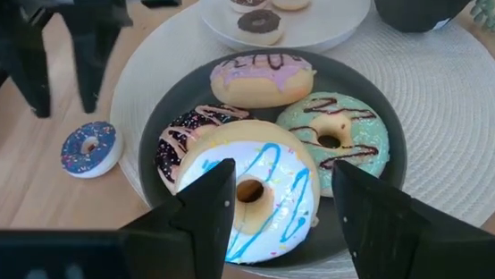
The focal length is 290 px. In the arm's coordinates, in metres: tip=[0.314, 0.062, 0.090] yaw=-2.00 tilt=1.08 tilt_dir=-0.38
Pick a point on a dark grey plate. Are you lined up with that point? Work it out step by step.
Dark grey plate: at (153, 131)
Where the gripper would land if lowered straight down: (287, 232)
Offset right in the image ≈ -0.101 m
Offset up in the image ≈ 0.091 m
Image right, in the arm's axes = (cos(yaw), sin(yaw)) = (cos(-2.00), sin(-2.00)) = (-0.416, -0.909)
Image up, in the arm's axes = (-sin(yaw), cos(yaw)) = (0.909, -0.416)
Move = offset right × image right + offset up × image up = -0.101 × (-0.416, -0.909) + 0.091 × (0.909, -0.416) = (0.125, 0.054) m
New position = tip + move = (0.314, 0.062) + (0.125, 0.054) = (0.439, 0.116) m
Distance to move = √(0.125² + 0.054²) = 0.136 m
Lined up (within 0.02 m)? 0.136 ≥ 0.02, so no
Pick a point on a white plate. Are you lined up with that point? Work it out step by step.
White plate: at (339, 10)
Where the gripper would land if lowered straight down: (287, 232)
Offset right in the image ≈ 0.076 m
Offset up in the image ≈ 0.264 m
Image right, in the arm's axes = (cos(yaw), sin(yaw)) = (cos(-2.00), sin(-2.00)) = (-0.416, -0.909)
Image up, in the arm's axes = (-sin(yaw), cos(yaw)) = (0.909, -0.416)
Move = offset right × image right + offset up × image up = 0.076 × (-0.416, -0.909) + 0.264 × (0.909, -0.416) = (0.208, -0.179) m
New position = tip + move = (0.314, 0.062) + (0.208, -0.179) = (0.522, -0.117) m
Distance to move = √(0.208² + (-0.179)²) = 0.274 m
Lined up (within 0.02 m)? 0.274 ≥ 0.02, so no
